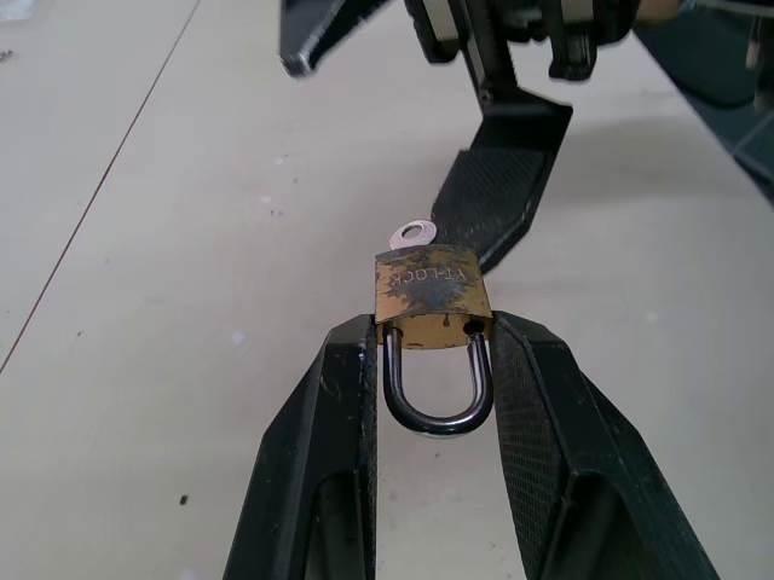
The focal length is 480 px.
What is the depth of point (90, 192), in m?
0.271
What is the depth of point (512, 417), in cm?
8.2
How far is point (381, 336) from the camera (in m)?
0.097
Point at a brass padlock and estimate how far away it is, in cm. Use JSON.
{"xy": [431, 293], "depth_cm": 9.5}
